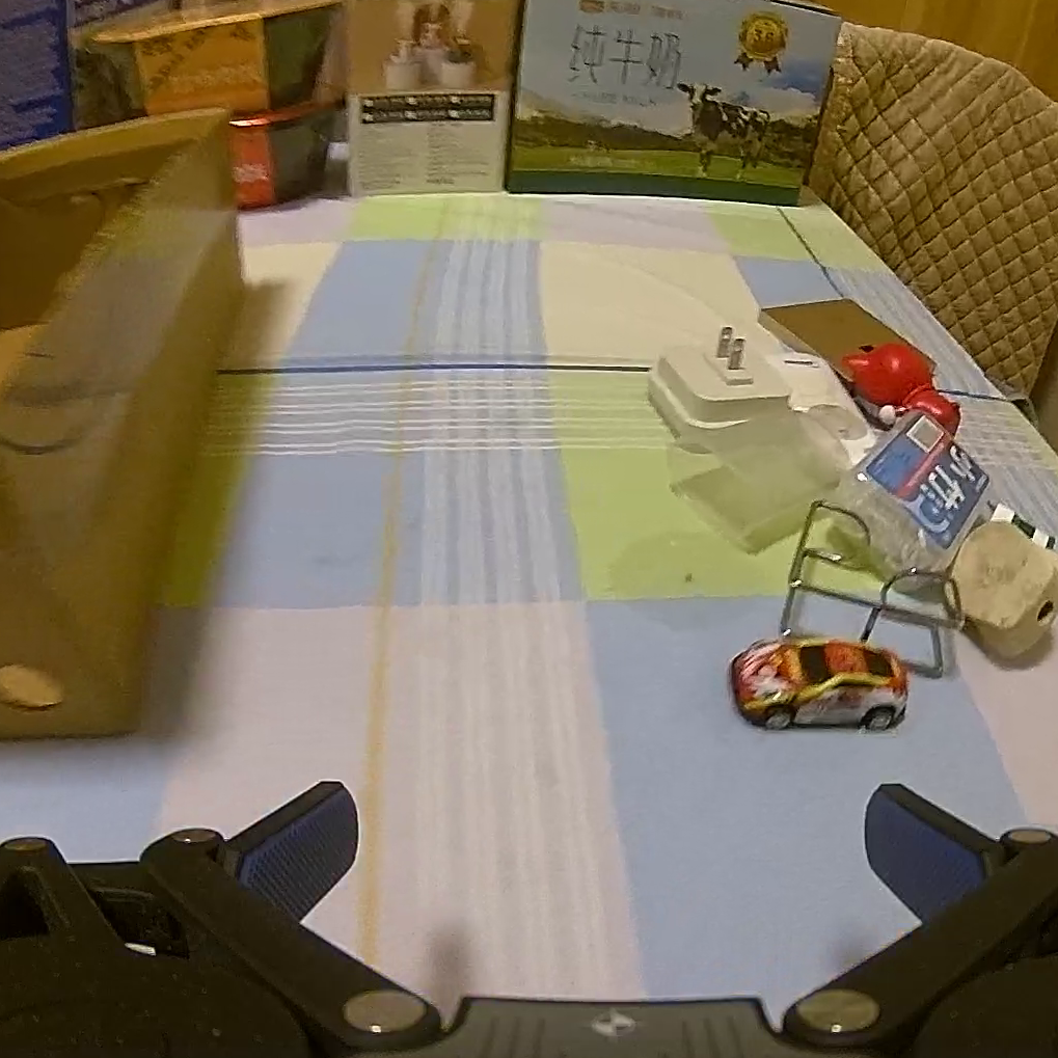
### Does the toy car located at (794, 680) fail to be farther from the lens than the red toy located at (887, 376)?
Yes

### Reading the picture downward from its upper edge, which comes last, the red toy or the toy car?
The toy car

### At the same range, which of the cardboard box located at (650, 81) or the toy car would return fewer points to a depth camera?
The toy car

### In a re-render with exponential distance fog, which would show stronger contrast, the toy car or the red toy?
The toy car

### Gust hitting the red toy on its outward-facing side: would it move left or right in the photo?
Left

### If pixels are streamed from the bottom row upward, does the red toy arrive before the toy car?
No

